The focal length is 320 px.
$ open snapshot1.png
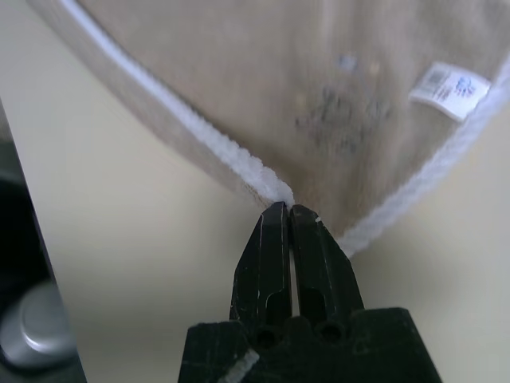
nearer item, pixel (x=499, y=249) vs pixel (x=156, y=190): pixel (x=499, y=249)
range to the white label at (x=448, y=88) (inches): 6.2
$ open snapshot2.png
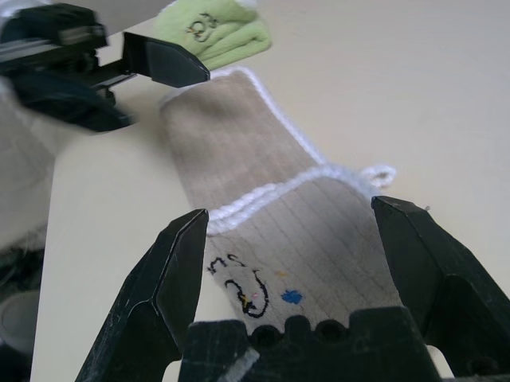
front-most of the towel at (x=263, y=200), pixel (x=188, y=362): pixel (x=188, y=362)
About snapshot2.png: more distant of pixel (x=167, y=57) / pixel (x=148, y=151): pixel (x=148, y=151)
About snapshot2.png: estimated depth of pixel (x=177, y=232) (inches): 4.1
